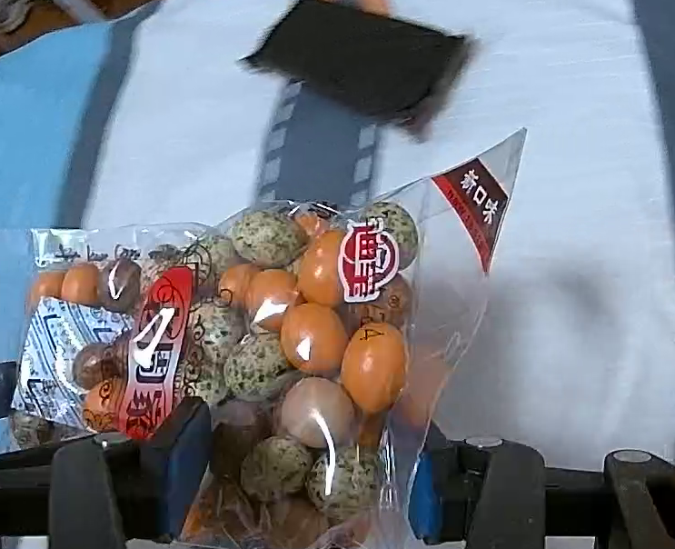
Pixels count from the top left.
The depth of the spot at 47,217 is 39 cm.
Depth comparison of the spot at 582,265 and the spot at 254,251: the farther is the spot at 582,265.
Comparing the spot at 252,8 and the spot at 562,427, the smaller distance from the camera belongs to the spot at 562,427.
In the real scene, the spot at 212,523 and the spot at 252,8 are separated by 32 cm, point to point.
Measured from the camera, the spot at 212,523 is 14 cm away.
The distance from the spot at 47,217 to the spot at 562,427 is 32 cm.
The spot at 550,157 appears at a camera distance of 24 cm.
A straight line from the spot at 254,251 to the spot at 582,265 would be 12 cm long.
